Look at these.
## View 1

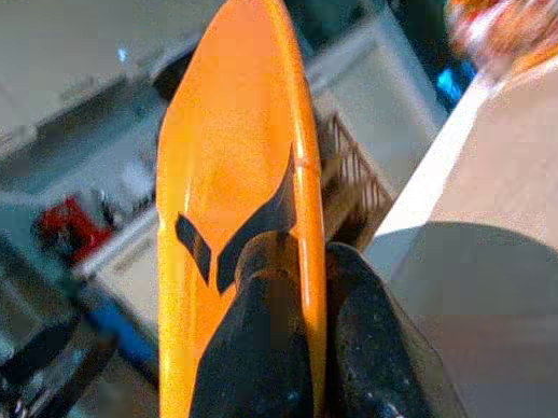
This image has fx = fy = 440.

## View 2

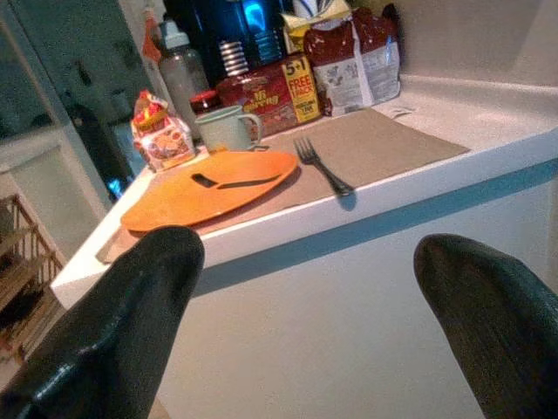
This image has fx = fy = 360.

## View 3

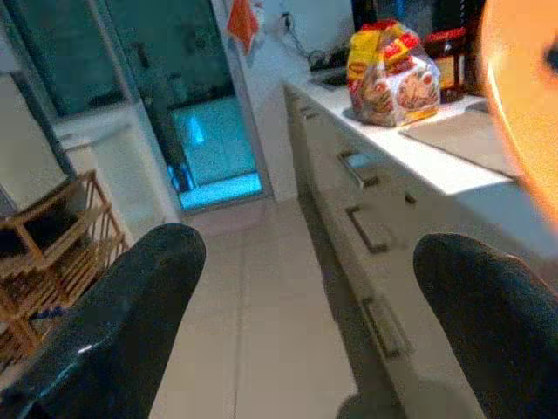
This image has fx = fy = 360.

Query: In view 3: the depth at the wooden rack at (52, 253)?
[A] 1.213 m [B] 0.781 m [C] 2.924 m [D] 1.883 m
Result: A
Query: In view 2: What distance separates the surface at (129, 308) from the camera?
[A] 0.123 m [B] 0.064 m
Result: B
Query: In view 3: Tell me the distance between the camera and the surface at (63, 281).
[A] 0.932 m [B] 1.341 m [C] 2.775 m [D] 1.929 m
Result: B
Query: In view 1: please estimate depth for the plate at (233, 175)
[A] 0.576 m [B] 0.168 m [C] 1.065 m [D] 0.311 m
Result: B
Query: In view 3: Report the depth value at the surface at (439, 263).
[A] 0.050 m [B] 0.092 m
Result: B
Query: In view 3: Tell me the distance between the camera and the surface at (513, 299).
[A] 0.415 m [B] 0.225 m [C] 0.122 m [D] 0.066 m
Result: D
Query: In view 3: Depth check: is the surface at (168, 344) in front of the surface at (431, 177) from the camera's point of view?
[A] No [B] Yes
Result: B
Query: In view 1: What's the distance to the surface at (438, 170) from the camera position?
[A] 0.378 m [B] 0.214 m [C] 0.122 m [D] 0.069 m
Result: A
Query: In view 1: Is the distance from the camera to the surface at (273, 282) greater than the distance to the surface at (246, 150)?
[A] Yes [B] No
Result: B
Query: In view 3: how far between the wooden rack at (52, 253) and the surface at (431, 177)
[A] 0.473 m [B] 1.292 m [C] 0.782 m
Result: B
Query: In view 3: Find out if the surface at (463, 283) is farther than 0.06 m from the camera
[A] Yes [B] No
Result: A
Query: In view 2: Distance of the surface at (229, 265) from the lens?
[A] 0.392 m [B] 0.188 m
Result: A
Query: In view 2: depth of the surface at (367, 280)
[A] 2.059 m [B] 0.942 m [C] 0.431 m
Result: C
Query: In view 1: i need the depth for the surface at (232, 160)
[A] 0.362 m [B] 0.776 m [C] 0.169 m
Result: C
